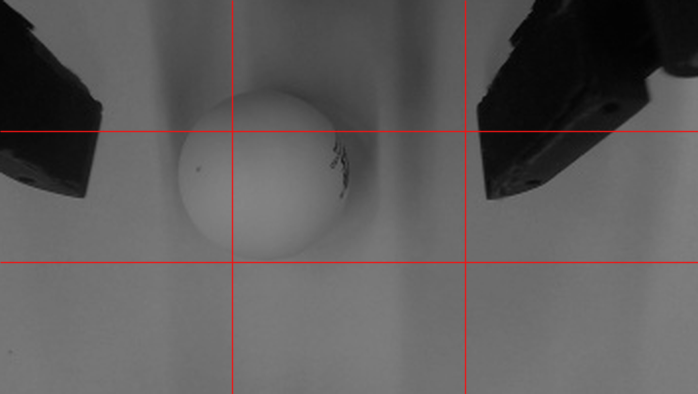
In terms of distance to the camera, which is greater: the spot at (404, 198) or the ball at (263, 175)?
Probably the spot at (404, 198).
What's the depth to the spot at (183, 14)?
Estimated at 119 millimetres.
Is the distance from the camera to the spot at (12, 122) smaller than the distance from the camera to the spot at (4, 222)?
Yep.
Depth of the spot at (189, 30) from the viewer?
Its depth is about 119 millimetres.
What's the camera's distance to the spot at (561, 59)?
I'd estimate 66 millimetres.
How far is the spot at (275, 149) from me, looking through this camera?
I'd say 91 millimetres.
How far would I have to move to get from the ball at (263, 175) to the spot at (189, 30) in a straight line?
About 59 millimetres.
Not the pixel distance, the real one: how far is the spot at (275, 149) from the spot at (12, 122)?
Just about 46 millimetres.
